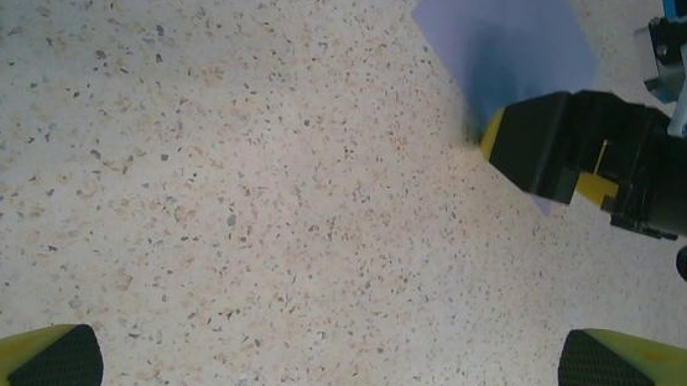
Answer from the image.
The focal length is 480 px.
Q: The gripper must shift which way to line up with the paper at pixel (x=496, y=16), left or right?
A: right
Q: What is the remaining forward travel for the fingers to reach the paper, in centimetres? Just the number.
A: 31.0
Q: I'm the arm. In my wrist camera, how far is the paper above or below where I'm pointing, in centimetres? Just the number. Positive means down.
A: -1.4
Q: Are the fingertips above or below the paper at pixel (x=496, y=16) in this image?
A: below
